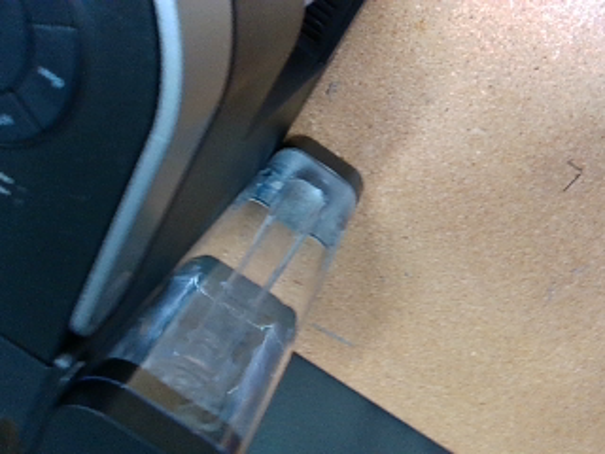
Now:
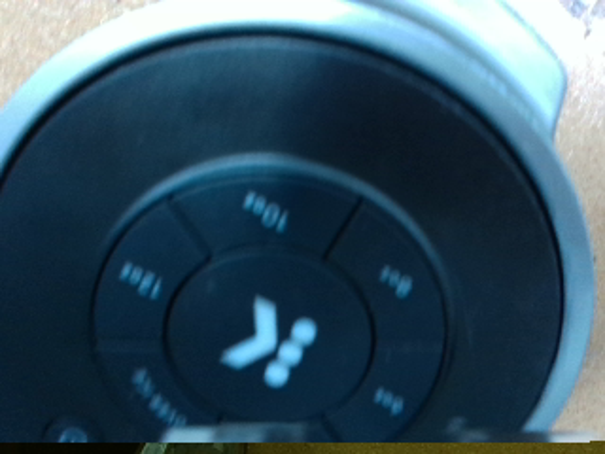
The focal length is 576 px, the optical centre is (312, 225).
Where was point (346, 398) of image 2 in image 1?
[21, 71]
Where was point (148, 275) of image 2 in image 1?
out of view
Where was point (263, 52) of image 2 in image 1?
out of view
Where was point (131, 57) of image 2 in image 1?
out of view
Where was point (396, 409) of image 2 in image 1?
[55, 84]
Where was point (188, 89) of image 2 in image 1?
out of view
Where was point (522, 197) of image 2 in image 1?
out of view
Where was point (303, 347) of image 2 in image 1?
out of view
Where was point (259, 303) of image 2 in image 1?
out of view
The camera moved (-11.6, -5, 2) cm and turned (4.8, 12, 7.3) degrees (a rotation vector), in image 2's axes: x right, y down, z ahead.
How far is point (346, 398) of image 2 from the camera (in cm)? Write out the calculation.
In image 1: (21, 71)
Lens distortion: small
With the camera's turn undone = (21, 71) rotated by (-4.8, -12, -7.3) degrees = (-161, 154)
Parallax in x = -161 - 346 = -507 px
Pixels from centre = -161 - 312 = -473 px
Depth = (focal length · move right - pixels from centre · move ahead) / parallax = (576 · (-11.6) - (-473) · 2) / (-507) = (-6681.6 - (-946)) / (-507) = -5735.6 / (-507) = 11.3 cm
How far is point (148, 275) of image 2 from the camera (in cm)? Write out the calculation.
In image 1: out of view, so can't triangulate
Estimated depth ≈ 10.4 cm
